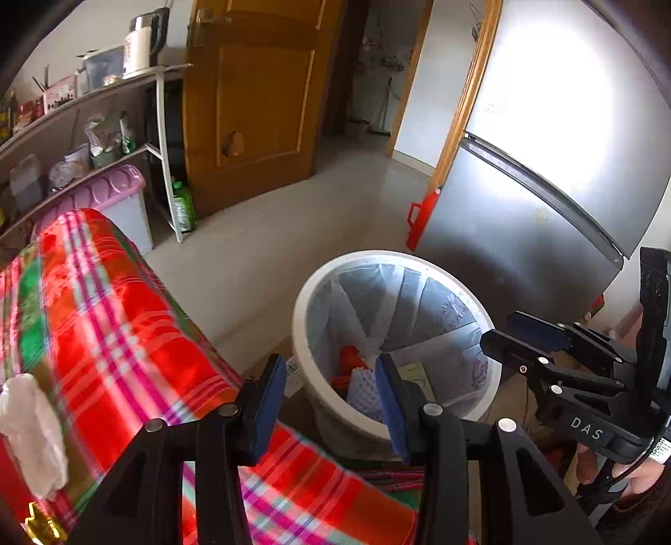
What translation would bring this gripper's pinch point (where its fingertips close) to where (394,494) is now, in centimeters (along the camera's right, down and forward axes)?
(5.3, 13.6, 3.5)

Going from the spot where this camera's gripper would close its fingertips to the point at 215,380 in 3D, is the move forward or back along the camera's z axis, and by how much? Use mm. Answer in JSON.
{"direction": "forward", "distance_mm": 25}

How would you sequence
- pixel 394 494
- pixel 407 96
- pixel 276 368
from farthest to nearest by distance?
pixel 407 96
pixel 394 494
pixel 276 368

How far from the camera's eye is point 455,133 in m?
0.83

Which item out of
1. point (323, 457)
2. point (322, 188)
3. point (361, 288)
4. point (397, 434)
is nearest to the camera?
point (397, 434)

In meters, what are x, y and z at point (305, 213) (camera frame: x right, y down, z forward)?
(-0.135, -0.401, 1.256)

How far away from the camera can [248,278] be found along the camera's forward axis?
0.91 m

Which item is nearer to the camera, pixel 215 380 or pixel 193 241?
pixel 215 380

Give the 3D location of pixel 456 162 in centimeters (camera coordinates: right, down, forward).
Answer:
(27.9, -29.6, 48.1)

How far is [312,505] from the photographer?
107mm

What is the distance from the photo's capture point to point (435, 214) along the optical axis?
59.1cm

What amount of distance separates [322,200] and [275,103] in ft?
1.99

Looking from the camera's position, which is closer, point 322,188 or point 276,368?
point 276,368

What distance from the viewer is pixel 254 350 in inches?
28.94

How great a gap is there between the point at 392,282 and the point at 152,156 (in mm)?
1177

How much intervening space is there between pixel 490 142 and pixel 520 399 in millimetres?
847

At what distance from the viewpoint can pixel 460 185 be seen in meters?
0.50

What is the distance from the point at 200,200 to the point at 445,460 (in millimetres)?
1252

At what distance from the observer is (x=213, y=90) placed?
705mm

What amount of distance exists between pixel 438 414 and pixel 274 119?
134.8cm

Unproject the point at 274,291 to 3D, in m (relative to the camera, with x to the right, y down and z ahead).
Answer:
(-0.206, -0.005, 0.898)

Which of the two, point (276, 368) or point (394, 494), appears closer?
point (276, 368)

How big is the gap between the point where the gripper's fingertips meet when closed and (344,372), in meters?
0.26

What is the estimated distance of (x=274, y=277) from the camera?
37.06 inches

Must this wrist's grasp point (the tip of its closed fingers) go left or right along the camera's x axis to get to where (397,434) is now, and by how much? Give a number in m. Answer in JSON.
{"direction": "right", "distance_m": 0.022}

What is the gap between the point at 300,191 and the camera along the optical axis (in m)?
1.41

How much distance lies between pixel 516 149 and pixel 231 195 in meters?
1.19
